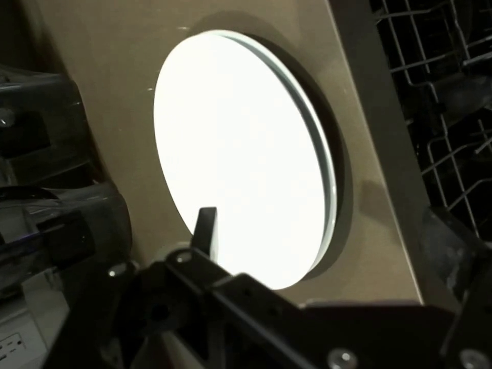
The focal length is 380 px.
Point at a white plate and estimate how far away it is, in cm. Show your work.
Pixel: (237, 147)
Endpoints: (195, 36), (284, 287)
Size in pixels = sqrt((284 - 195)^2 + (287 - 36)^2) = 266 px
Real size: about 19.2 cm
Distance = focal length * real size / size in pixels = 380 * 19.2 / 266 = 27.4 cm
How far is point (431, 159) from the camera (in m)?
0.425
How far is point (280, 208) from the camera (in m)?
0.264
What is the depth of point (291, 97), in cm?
22.1
